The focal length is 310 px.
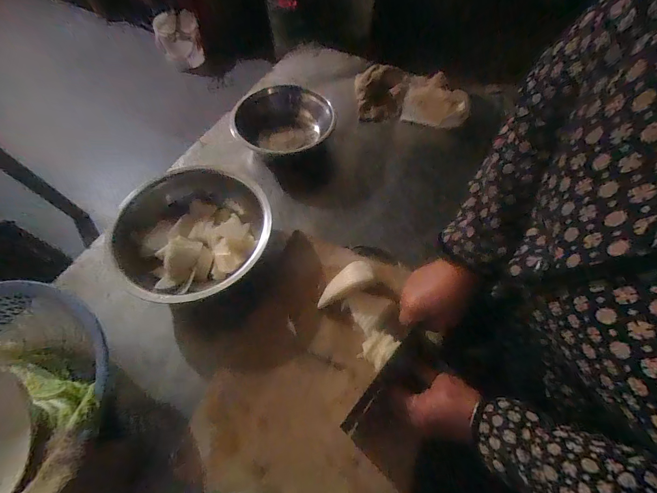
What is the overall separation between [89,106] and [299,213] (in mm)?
1333

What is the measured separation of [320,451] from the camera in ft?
1.370

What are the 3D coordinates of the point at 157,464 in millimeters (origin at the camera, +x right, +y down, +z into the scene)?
(-222, 283, 402)

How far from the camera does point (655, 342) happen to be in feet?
0.553

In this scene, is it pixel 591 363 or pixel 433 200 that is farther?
pixel 433 200

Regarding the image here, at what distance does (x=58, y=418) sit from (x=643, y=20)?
0.653 m

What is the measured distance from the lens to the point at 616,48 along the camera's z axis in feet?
0.649

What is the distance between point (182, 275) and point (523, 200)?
50.6 centimetres

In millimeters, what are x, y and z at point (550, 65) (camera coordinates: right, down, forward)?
(202, -165, 283)

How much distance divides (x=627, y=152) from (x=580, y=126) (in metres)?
0.042

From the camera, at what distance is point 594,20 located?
240mm

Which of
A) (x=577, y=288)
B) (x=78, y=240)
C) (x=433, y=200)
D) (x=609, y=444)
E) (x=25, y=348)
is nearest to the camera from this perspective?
(x=577, y=288)

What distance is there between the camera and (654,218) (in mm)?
172

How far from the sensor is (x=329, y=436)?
425 mm

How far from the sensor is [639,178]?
0.180 m

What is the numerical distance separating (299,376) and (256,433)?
92 millimetres

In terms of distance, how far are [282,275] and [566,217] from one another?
1.343 feet

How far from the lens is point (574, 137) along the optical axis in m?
0.222

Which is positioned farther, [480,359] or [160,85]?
[160,85]

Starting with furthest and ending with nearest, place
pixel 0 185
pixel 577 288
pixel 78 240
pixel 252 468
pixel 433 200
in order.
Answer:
1. pixel 78 240
2. pixel 0 185
3. pixel 433 200
4. pixel 252 468
5. pixel 577 288

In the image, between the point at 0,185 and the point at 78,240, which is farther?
the point at 78,240

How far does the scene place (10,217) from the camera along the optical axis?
3.697 feet

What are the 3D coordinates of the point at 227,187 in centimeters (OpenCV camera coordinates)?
(-19.4, -11.2, 59.7)
